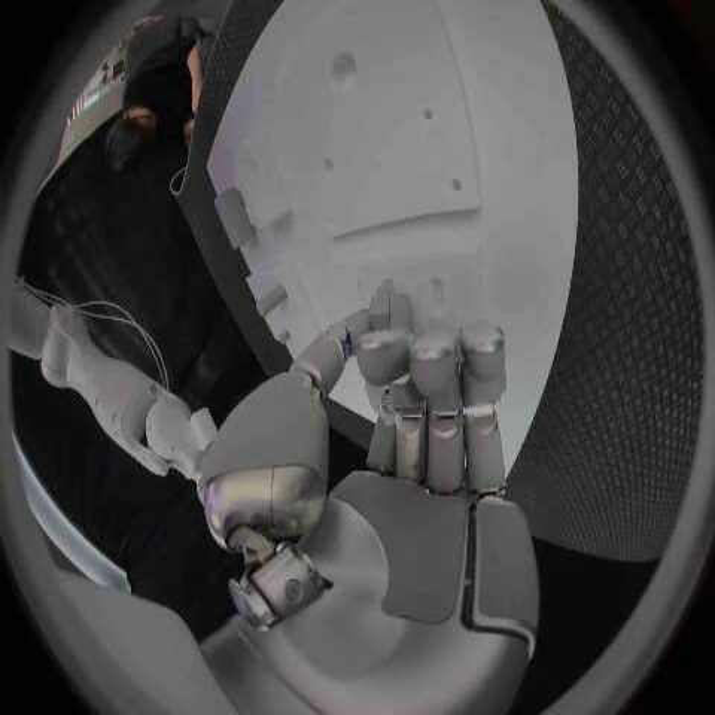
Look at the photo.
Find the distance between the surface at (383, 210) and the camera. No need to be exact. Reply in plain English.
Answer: It's about 4 inches away.
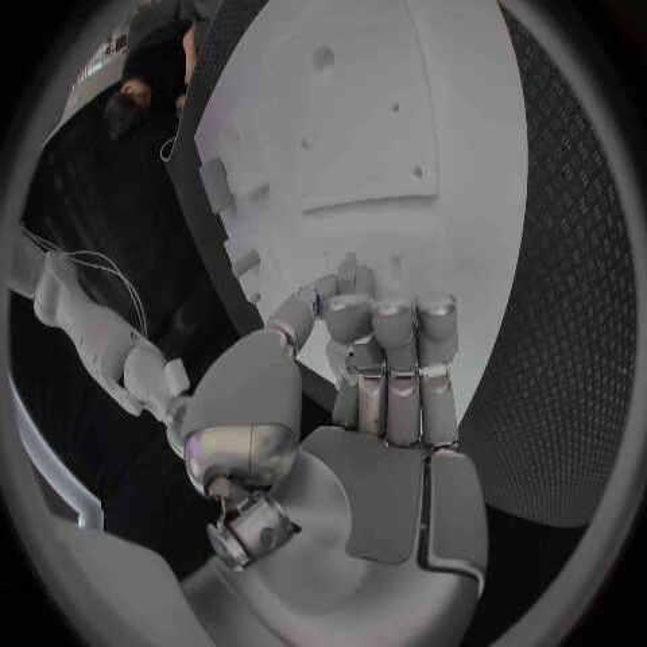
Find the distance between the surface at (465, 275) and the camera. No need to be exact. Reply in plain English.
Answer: It's about 4 inches away.
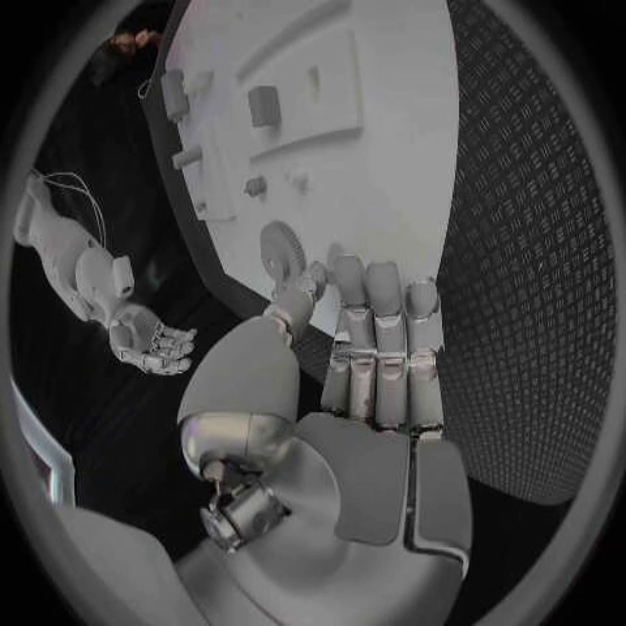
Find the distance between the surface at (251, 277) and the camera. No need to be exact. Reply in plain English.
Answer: It's about 11 inches away.
